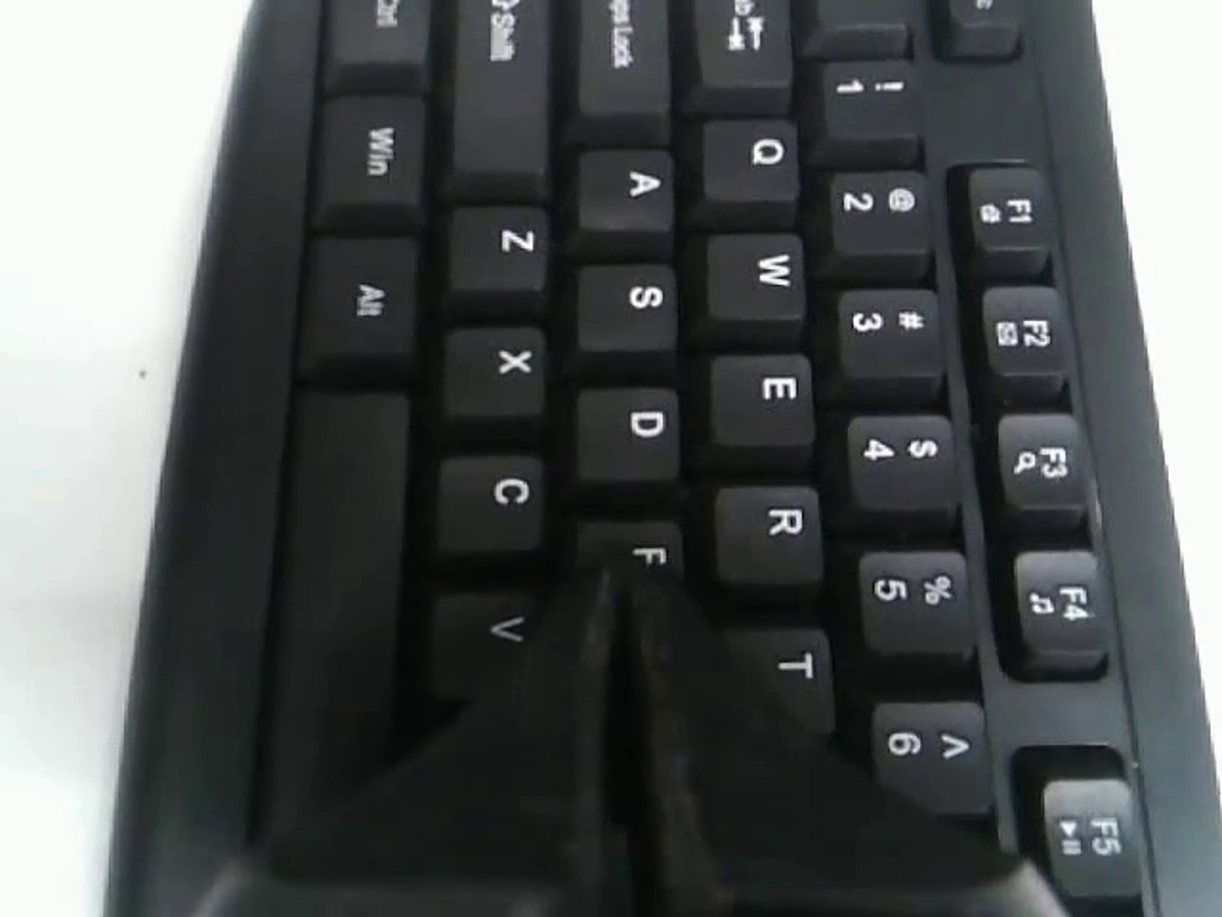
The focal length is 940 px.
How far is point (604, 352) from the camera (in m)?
0.14
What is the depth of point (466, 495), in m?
0.13
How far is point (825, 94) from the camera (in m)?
0.15
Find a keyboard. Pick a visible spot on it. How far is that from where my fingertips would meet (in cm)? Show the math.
Where the fingertips would meet: pixel (622, 684), depth ≈ 12.0 cm
Keyboard: pixel (739, 297), depth ≈ 13.8 cm
Ahead = object depth − fingertip depth = 13.8 − 12.0 = 1.8 cm
Right of the fingertips ≈ 1.8 cm
Down from the fingertips ≈ -5.2 cm
Total distance = √(ahead² + right² + down²) = √(1.8² + 1.8² + (-5.2)²) = 5.8 cm
